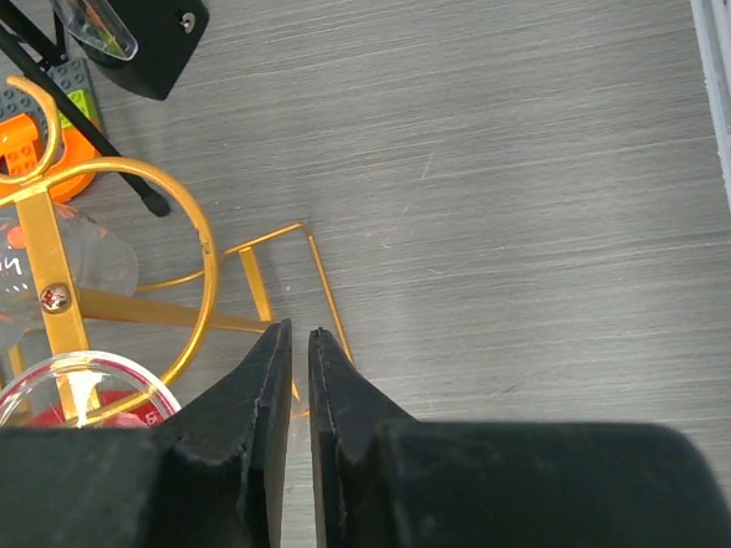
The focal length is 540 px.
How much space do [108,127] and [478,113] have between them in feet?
1.19

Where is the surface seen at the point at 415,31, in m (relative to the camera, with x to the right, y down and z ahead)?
(0.046, -0.227, 0.510)

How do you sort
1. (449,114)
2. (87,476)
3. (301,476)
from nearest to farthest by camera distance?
(87,476) → (301,476) → (449,114)

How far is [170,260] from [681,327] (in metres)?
0.45

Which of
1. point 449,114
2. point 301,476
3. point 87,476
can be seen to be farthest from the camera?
point 449,114

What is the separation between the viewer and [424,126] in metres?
0.50

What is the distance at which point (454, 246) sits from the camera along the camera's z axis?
0.48 meters

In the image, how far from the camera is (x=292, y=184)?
19.70 inches

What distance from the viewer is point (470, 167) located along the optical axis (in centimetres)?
49.1

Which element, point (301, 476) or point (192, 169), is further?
point (192, 169)

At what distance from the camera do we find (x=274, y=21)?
1.711 feet

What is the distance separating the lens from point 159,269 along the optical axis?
1.634 ft

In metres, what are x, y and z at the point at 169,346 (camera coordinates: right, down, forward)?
(-0.185, 0.068, 0.488)

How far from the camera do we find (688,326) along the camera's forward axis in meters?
0.46

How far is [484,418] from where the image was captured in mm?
464

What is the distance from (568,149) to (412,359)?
0.748 feet

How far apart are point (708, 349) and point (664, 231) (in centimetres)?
10.1

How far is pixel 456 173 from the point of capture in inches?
19.36

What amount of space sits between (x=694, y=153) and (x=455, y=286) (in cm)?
22.7

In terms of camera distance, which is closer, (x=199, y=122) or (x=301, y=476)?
(x=301, y=476)

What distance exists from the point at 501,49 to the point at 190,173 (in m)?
0.31

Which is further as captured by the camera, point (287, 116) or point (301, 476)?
point (287, 116)

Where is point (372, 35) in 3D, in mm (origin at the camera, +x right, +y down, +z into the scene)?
(5, -227, 513)
